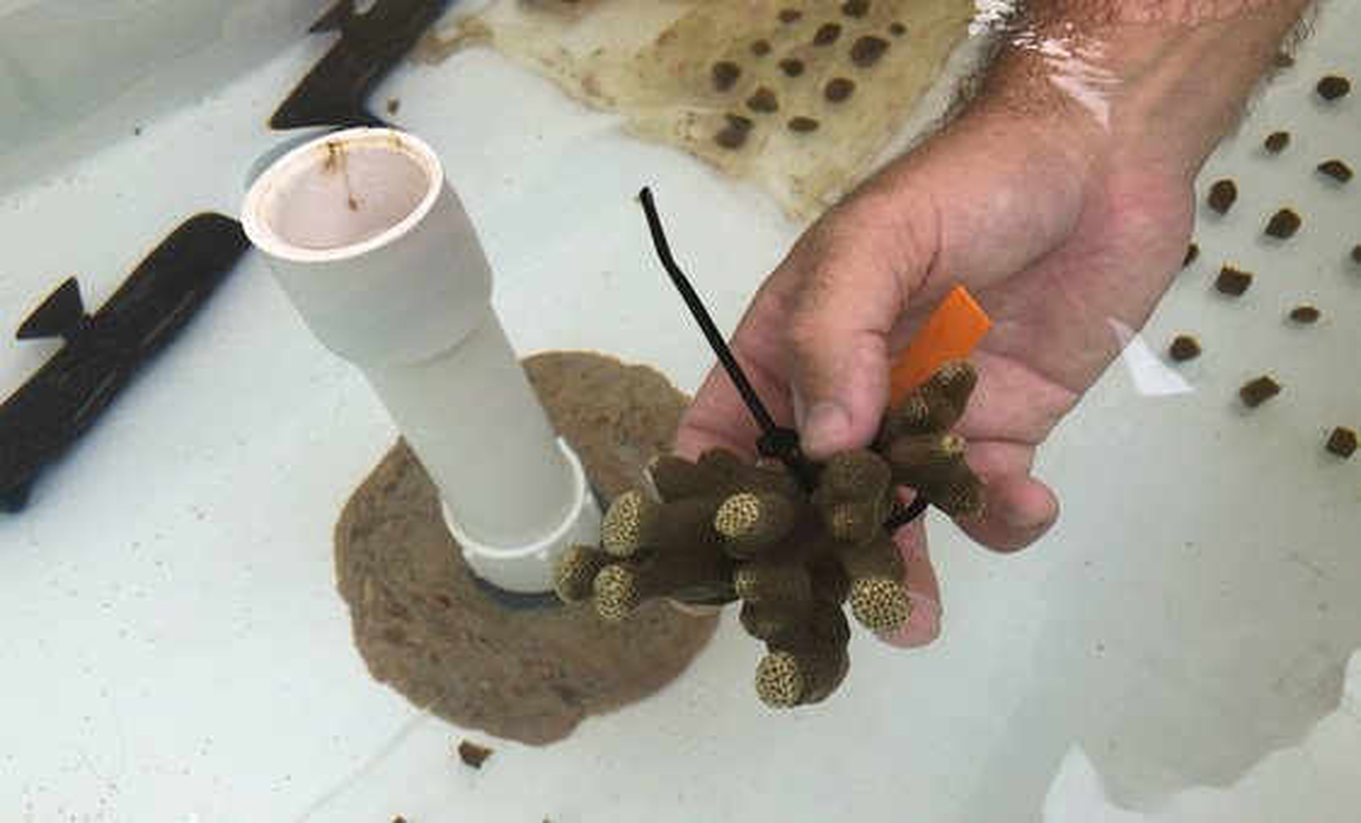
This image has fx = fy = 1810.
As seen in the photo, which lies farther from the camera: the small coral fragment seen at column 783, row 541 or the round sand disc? The round sand disc, it's more distant.
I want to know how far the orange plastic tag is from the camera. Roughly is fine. Approximately 559 millimeters.
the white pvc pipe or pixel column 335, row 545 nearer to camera The white pvc pipe is in front.
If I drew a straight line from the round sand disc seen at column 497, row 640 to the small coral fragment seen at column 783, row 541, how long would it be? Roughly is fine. 225 millimeters
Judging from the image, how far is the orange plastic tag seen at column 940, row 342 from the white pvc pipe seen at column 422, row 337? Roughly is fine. About 163 millimeters, straight-line.
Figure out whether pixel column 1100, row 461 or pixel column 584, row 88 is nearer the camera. That's pixel column 1100, row 461.
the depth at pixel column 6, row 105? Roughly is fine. 872 millimeters.
